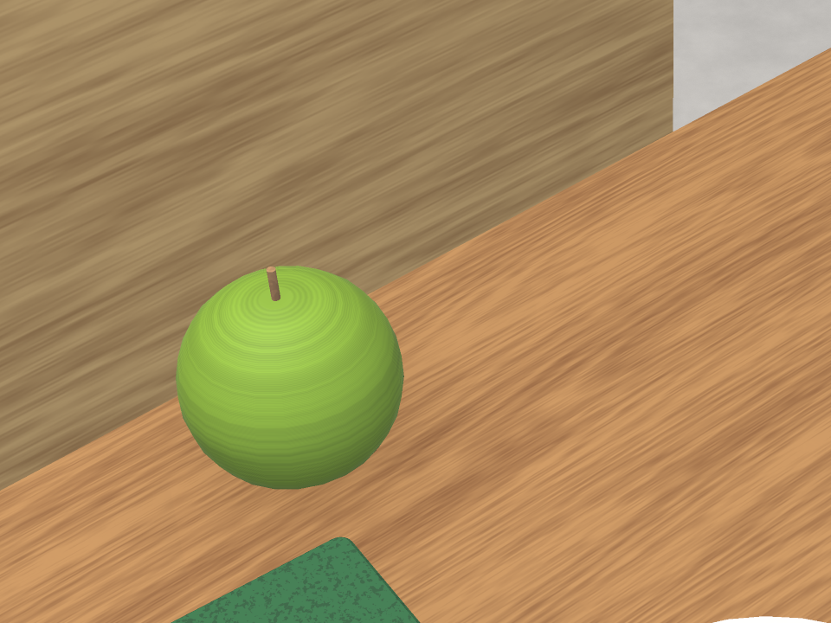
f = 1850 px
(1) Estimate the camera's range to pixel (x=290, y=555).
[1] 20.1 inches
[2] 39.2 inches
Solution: 1
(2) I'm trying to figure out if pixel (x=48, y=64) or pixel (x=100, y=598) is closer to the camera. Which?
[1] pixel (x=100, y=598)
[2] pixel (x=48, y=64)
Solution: 1
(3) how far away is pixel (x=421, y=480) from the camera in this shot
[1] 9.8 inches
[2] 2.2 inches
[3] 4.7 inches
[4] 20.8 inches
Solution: 4
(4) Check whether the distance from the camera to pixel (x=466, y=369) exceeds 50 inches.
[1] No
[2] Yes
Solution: 1
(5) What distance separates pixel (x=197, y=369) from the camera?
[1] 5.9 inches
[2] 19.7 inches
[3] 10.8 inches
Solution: 2
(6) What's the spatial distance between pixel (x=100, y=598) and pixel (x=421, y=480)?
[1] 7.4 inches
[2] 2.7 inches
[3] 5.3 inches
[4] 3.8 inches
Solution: 4
